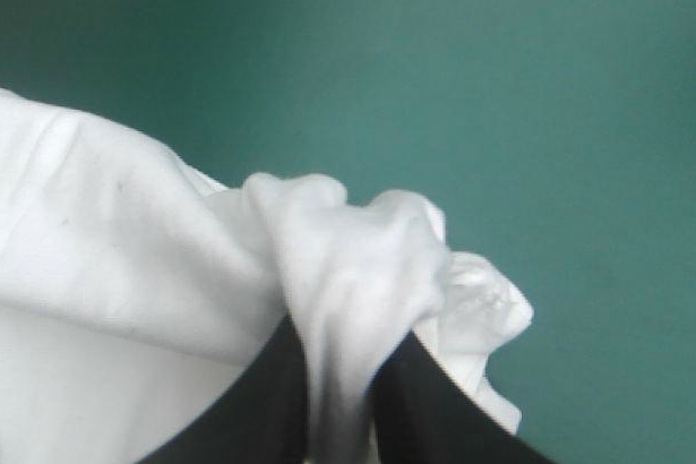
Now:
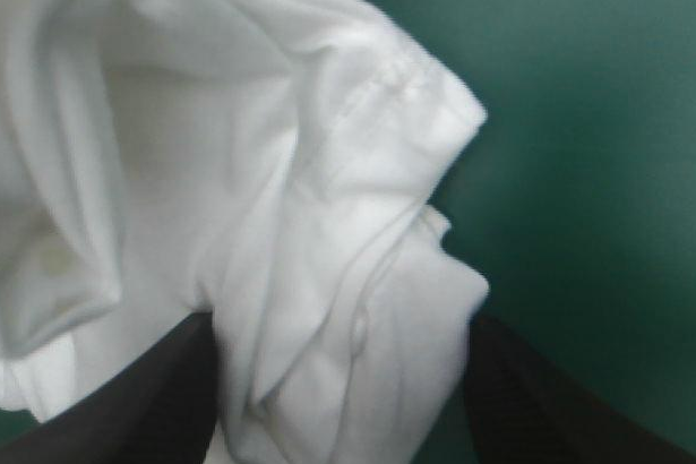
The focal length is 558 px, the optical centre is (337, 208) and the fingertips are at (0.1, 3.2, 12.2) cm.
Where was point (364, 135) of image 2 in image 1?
[463, 324]
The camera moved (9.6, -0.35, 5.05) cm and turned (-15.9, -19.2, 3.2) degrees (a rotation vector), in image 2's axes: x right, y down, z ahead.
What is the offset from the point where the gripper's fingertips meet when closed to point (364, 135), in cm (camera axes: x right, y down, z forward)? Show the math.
Same point in image 1: (463, 324)
Lens distortion: small
Without the rotation = (463, 324) rotated by (15.9, 19.2, -3.2) degrees = (684, 158)
Shift in x = 684 − 364 = 320 px
Pixels from centre = 684 − 337 = 347 px
Depth = (focal length × move right − pixels from centre × move ahead) / shift = (558 × 9.6 − 347 × 5.05) / 320 = (5356.8 − 1752.35) / 320 = 3604.45 / 320 = 11.3 cm
Right of the camera = (x − centre x) × depth / focal length = (364 − 337) × 11.3 / 558 = 0.5 cm
Down from the camera = (y − centre y) × depth / focal length = (135 − 208) × 11.3 / 558 = -1.5 cm
From the fingertips = (right, down, depth) − fingertips = (0.5, -1.5, 11.3) − (0.1, 3.2, 12.2) = (0.4, -4.7, -0.9) cm
If I closed now, would that point be between the fingertips? no
